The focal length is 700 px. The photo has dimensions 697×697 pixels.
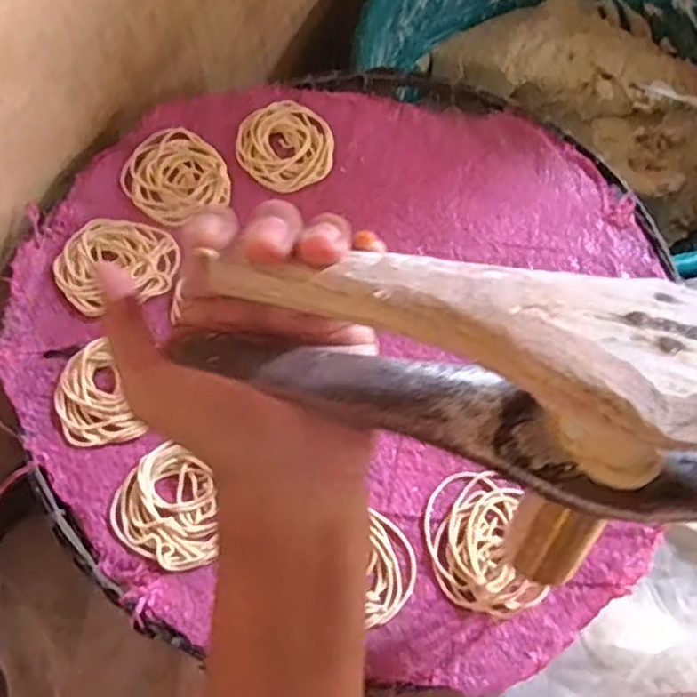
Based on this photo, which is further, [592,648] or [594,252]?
[594,252]

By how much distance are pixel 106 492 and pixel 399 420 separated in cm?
21.4

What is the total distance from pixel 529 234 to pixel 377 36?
33.8 cm

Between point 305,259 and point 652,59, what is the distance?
684 mm

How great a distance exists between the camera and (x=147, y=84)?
1.671 feet

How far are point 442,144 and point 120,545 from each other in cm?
33.4

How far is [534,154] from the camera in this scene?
19.33 inches

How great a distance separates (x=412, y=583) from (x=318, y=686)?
0.130m

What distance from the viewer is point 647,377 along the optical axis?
20.8 cm

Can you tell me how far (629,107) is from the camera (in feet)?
2.346

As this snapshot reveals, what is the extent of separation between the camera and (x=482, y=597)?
37.1 cm

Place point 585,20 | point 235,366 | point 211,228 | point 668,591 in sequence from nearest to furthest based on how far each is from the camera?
point 211,228 < point 235,366 < point 668,591 < point 585,20

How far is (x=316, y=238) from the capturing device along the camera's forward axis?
9.02 inches

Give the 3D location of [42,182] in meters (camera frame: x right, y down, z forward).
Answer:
(-0.203, -0.110, 0.466)

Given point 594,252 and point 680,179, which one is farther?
point 680,179

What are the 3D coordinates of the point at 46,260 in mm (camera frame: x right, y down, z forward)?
(-190, -55, 443)

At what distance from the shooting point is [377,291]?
226 mm

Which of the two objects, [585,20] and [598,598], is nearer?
[598,598]

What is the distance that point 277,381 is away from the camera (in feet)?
0.870

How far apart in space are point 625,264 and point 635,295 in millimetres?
245

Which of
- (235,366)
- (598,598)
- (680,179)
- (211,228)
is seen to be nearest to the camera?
(211,228)

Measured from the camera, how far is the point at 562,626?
1.187 feet

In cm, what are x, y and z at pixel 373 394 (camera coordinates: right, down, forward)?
(0.9, 1.7, 26.2)
